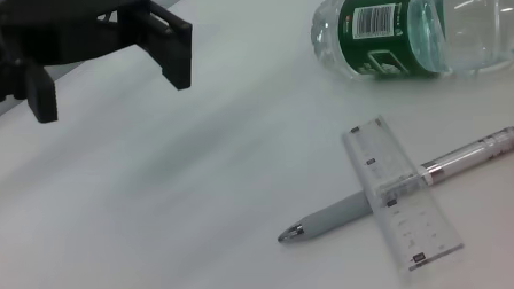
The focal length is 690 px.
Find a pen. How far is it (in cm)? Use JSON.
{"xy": [352, 209], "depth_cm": 37.6}
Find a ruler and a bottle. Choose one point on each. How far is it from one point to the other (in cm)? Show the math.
Ruler: at (419, 233), depth ≈ 33.9 cm
Bottle: at (461, 23), depth ≈ 41.6 cm
Gap across the image ≈ 11.5 cm
Depth gap = 41.6 - 33.9 = 7.7 cm
Total distance = √(gap across the image² + depth gap²) = √(11.5² + 7.7²) = 13.8 cm
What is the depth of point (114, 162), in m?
0.575
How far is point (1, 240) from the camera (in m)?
0.552
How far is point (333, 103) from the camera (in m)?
0.489
